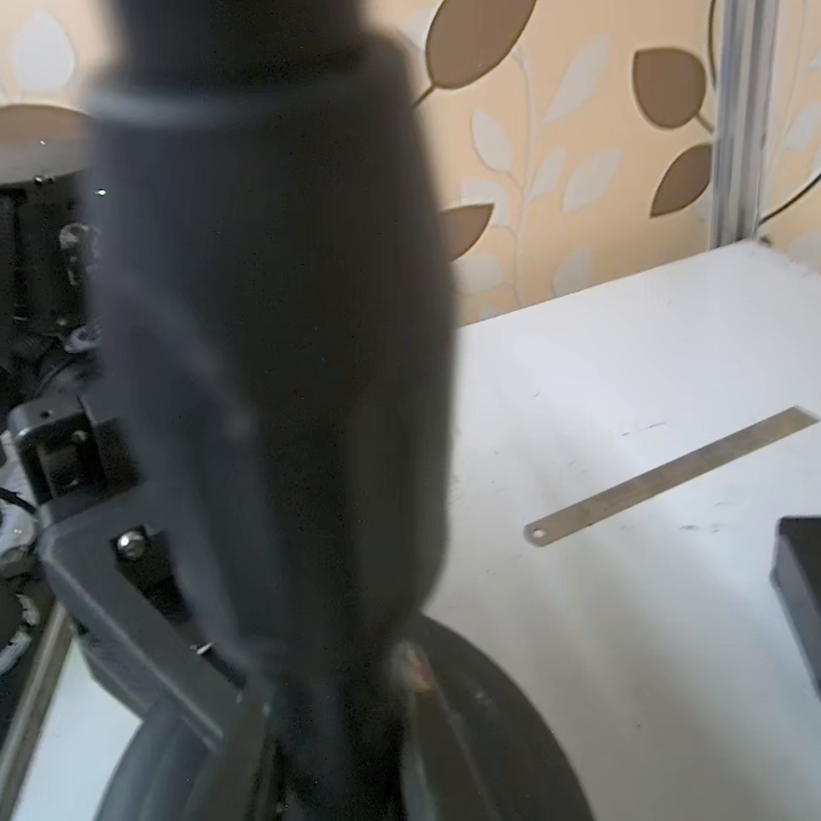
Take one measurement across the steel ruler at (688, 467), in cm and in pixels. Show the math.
Actual size ≈ 22.1 cm
Opposite edges: (527, 539), (810, 413)
Apparent size = √((810 - 527)² + (539 - 413)²) = 310 px
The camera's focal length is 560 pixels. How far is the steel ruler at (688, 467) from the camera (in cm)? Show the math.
Depth = focal length × actual size / apparent size = 560 × 22.1 / 310 = 39.9 cm
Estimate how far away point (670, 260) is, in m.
0.669
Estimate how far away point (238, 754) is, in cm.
7.1
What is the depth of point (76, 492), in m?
0.167
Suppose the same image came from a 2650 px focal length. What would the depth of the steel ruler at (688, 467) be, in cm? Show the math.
Depth = focal length × actual size / apparent size = 2650 × 22.1 / 310 = 188.9 cm
